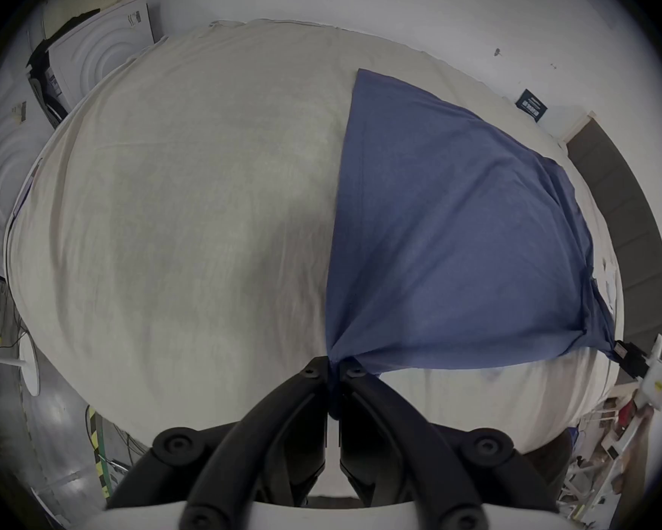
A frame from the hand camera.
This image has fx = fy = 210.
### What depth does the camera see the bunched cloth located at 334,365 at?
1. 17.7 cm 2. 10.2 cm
2

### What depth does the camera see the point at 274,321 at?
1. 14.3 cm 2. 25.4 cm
1

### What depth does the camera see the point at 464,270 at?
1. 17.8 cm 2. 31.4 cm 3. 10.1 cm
1

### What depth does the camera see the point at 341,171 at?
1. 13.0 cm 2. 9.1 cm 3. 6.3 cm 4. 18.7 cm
4

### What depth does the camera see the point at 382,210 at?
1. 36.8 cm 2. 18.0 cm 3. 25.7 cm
2

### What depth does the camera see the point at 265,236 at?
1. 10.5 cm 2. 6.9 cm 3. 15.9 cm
3

